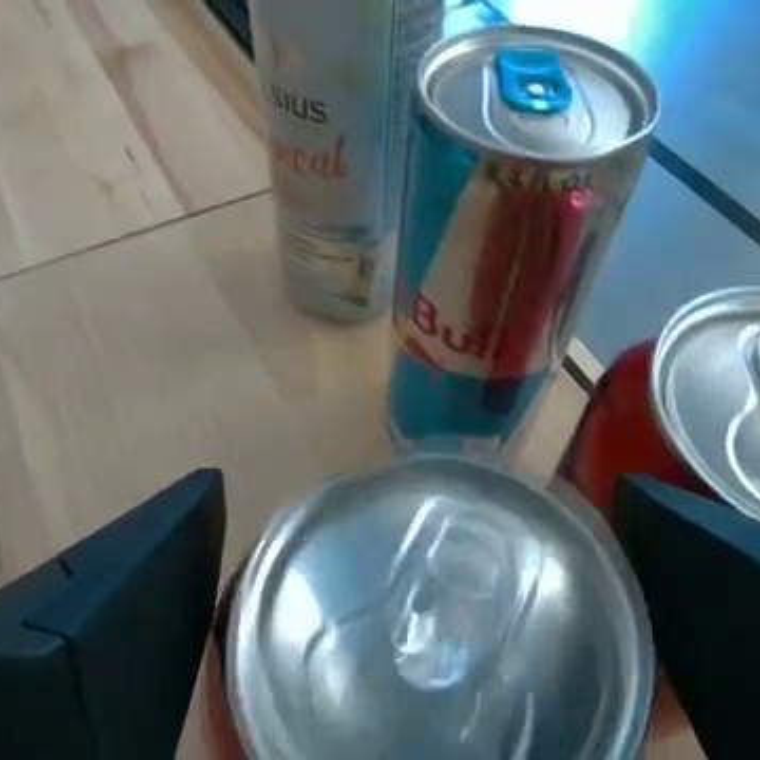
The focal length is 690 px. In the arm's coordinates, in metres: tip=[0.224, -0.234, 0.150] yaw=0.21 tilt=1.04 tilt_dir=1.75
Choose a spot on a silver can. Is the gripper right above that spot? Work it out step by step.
Silver can: at (444, 640)
Spot straight below the gripper: (435, 498)
Error right in the image ≈ -0.001 m
Error up in the image ≈ -0.025 m
Image right, in the arm's axes = (cos(yaw), sin(yaw)) = (cos(0.21), sin(0.21)) = (0.978, 0.208)
Image up, in the arm's axes = (-sin(yaw), cos(yaw)) = (-0.208, 0.978)
Move = error right × image right + error up × image up = -0.001 × (0.978, 0.208) + (-0.025) × (-0.208, 0.978) = (0.004, -0.025) m
Target = tip + move = (0.224, -0.234) + (0.004, -0.025) = (0.228, -0.259) m
Distance to move = √(0.004² + (-0.025)²) = 0.025 m
Lined up (within 0.02 m)? 0.025 ≥ 0.02, so no
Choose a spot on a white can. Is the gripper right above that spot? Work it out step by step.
White can: at (340, 49)
Spot straight below the gripper: (435, 498)
Error right in the image ≈ -0.019 m
Error up in the image ≈ 0.128 m
Image right, in the arm's axes = (cos(yaw), sin(yaw)) = (cos(0.21), sin(0.21)) = (0.978, 0.208)
Image up, in the arm's axes = (-sin(yaw), cos(yaw)) = (-0.208, 0.978)
Move = error right × image right + error up × image up = -0.019 × (0.978, 0.208) + 0.128 × (-0.208, 0.978) = (-0.045, 0.121) m
Target = tip + move = (0.224, -0.234) + (-0.045, 0.121) = (0.179, -0.113) m
Distance to move = √((-0.045)² + 0.121²) = 0.129 m
Lined up (within 0.02 m)? 0.129 ≥ 0.02, so no
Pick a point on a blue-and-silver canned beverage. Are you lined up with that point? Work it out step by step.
Blue-and-silver canned beverage: at (537, 102)
Spot straight below the gripper: (435, 498)
Error right in the image ≈ 0.024 m
Error up in the image ≈ 0.082 m
Image right, in the arm's axes = (cos(yaw), sin(yaw)) = (cos(0.21), sin(0.21)) = (0.978, 0.208)
Image up, in the arm's axes = (-sin(yaw), cos(yaw)) = (-0.208, 0.978)
Move = error right × image right + error up × image up = 0.024 × (0.978, 0.208) + 0.082 × (-0.208, 0.978) = (0.006, 0.085) m
Target = tip + move = (0.224, -0.234) + (0.006, 0.085) = (0.230, -0.149) m
Distance to move = √(0.006² + 0.085²) = 0.085 m
Lined up (within 0.02 m)? 0.085 ≥ 0.02, so no
